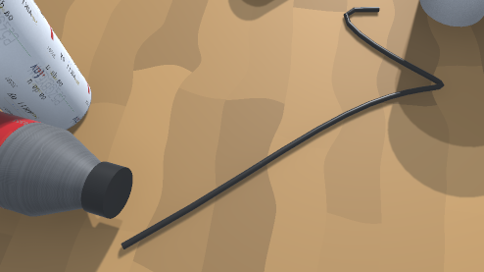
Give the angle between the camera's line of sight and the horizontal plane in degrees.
61°
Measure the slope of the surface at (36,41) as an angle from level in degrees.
90°
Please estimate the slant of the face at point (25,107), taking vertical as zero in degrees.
0°
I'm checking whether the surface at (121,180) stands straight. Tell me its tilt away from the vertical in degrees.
0°
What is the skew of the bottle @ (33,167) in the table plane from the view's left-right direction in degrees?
19°
